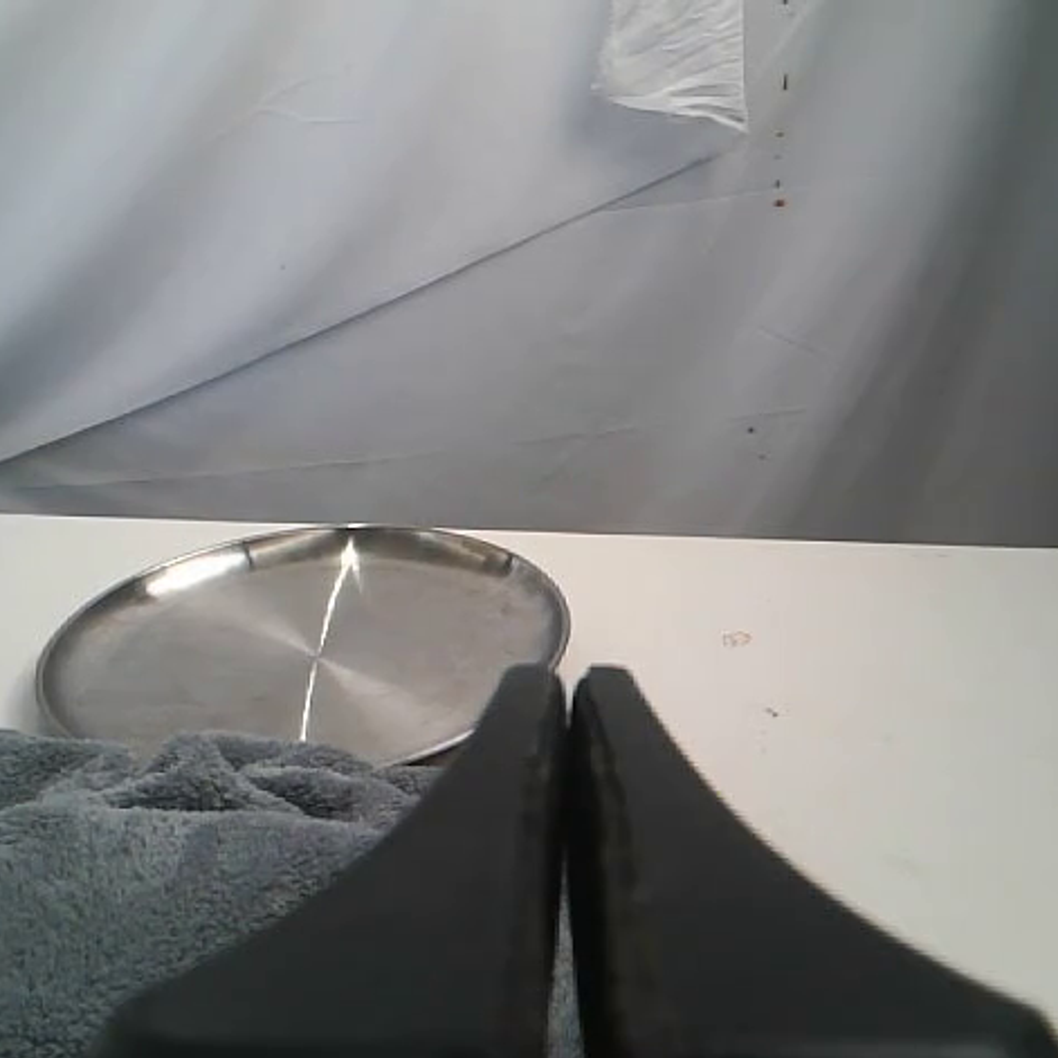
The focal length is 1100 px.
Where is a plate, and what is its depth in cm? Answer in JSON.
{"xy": [367, 641], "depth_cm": 58.5}
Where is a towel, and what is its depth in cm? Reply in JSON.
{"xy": [28, 881], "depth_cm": 29.6}
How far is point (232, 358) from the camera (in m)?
1.240
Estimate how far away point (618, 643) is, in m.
0.583
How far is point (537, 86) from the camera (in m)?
1.125
